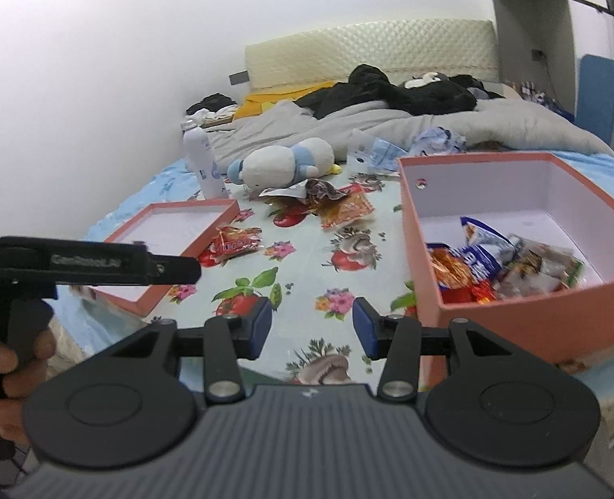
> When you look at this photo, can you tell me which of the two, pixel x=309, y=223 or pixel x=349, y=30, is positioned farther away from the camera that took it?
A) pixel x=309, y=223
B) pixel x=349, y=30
B)
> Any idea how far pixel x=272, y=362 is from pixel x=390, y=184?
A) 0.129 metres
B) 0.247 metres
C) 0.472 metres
C)
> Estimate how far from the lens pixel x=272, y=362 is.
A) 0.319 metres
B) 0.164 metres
A)
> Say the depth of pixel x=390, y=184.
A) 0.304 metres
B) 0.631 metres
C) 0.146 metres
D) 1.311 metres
B)
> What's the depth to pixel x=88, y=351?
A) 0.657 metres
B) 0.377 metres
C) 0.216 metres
B)
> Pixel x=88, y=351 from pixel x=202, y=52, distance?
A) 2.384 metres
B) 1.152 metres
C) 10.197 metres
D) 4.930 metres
A)
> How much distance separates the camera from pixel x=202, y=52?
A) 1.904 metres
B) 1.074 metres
A)
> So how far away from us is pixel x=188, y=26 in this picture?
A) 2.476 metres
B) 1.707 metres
B)
